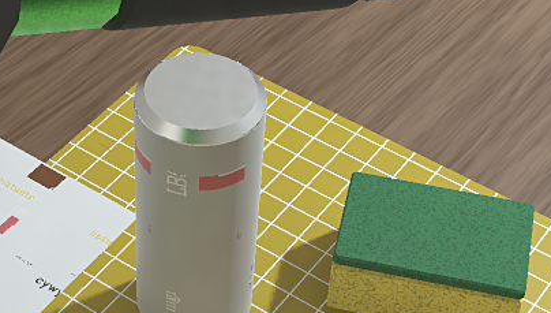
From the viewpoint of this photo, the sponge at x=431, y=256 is 63 cm away.
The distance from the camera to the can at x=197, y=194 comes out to 56 cm.
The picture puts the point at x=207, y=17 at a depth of 34 cm.
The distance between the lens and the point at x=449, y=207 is 65 cm.
